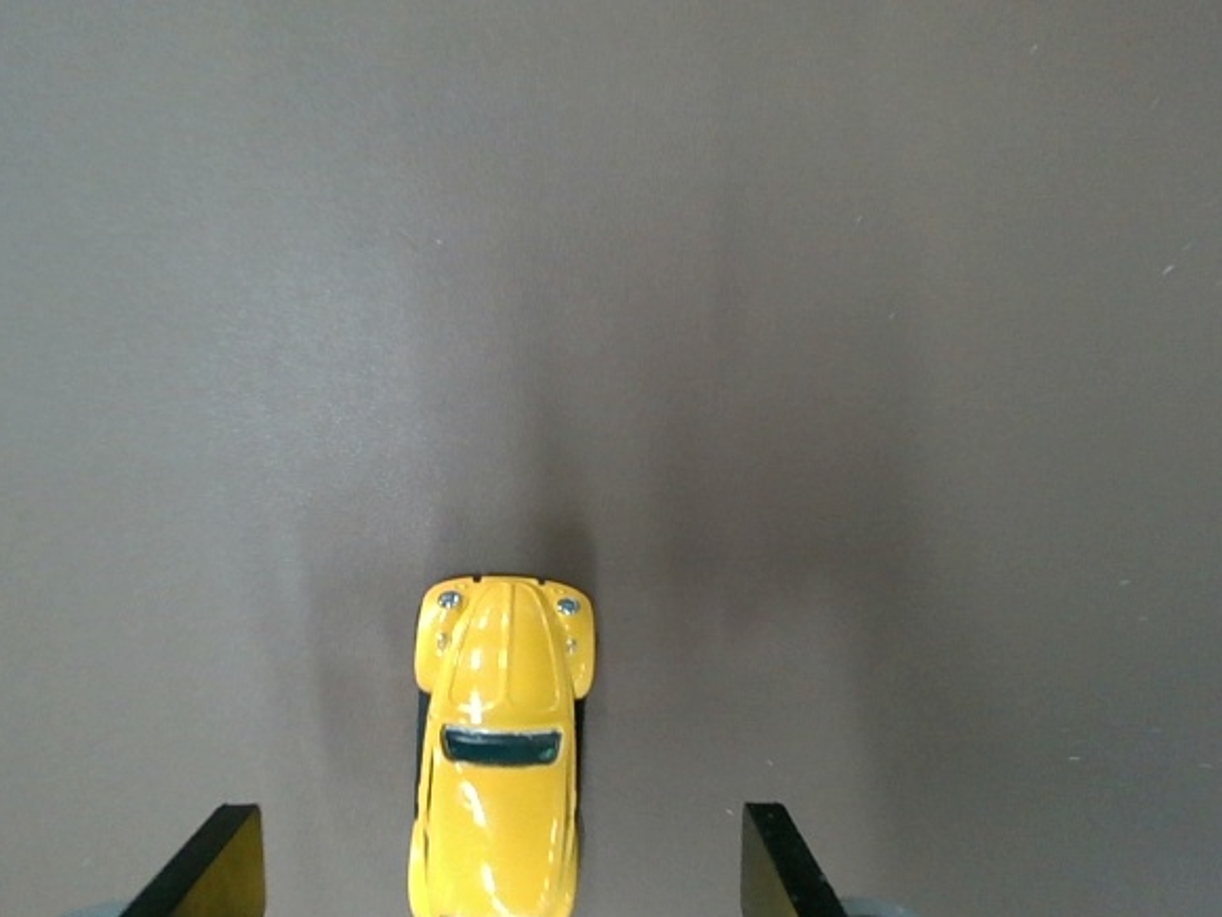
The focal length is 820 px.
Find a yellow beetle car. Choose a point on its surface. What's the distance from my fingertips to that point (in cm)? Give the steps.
Where the fingertips would meet: pixel (504, 822), depth ≈ 16.4 cm
Yellow beetle car: pixel (503, 657), depth ≈ 20.3 cm
Forward = object depth - fingertip depth = 20.3 - 16.4 = 3.9 cm
Right of the fingertips ≈ -0.3 cm
Down from the fingertips ≈ -2.7 cm
Total distance = sqrt(forward^2 + right^2 + down^2) = sqrt(3.9^2 + (-0.3)^2 + (-2.7)^2) = 4.8 cm
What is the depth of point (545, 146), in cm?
21.5
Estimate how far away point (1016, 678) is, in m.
0.241
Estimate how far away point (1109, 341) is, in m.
0.231
